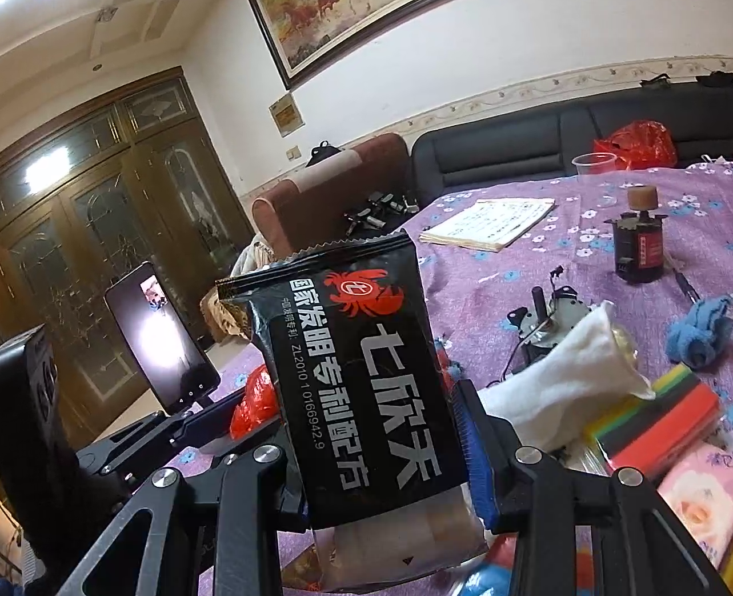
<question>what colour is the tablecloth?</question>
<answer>The tablecloth is purple with a floral pattern.</answer>
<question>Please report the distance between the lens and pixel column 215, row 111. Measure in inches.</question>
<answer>110.3 inches.</answer>
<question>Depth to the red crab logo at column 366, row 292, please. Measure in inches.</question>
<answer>4.1 inches.</answer>
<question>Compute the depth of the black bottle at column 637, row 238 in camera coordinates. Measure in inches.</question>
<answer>10.0 inches.</answer>
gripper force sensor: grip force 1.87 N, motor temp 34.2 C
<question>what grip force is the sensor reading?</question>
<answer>The grip force reads 1.87 N.</answer>
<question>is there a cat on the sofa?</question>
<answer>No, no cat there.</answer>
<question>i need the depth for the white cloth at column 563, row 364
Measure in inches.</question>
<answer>5.8 inches.</answer>
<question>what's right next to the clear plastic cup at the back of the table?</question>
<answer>A red plastic bag is next to the clear cup.</answer>
